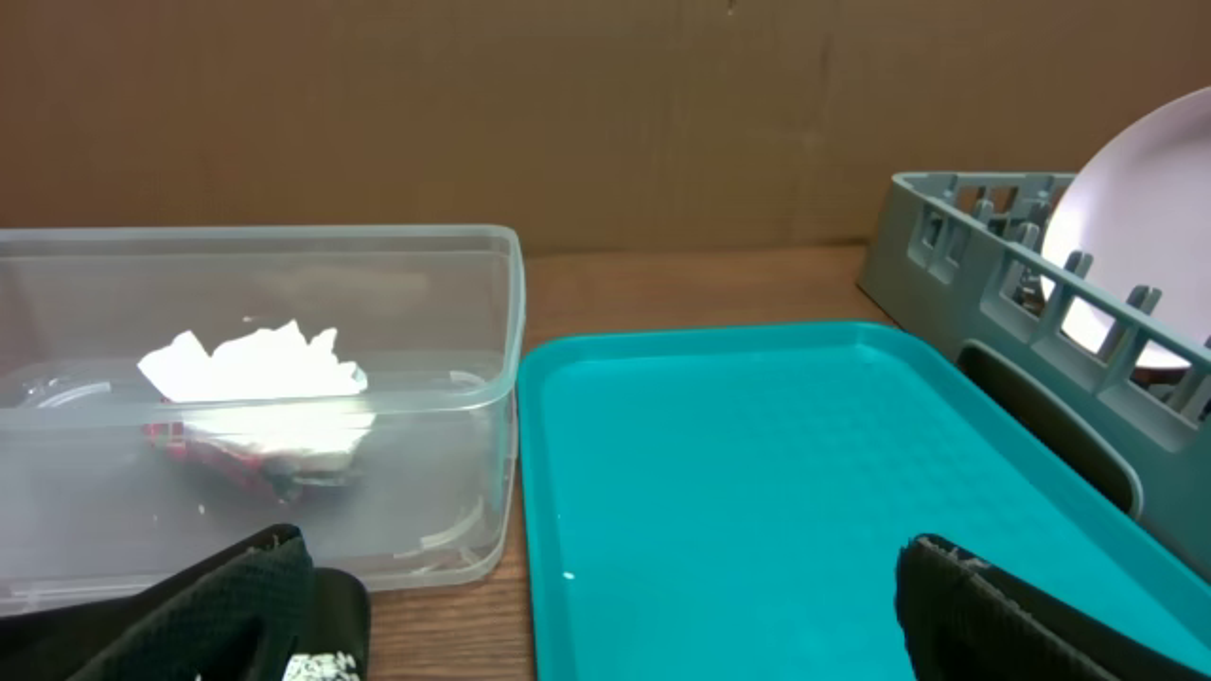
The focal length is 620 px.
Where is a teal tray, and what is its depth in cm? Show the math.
Pixel: (757, 494)
Edge pixels: (526, 501), (1104, 501)
Size in the image = 1104 - 526 = 578 px
Actual size ≈ 30.5 cm
Depth = focal length × actual size / size in the image = 620 × 30.5 / 578 = 32.7 cm
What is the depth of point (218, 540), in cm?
25.3
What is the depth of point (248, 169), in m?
0.536
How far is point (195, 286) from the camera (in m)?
0.372
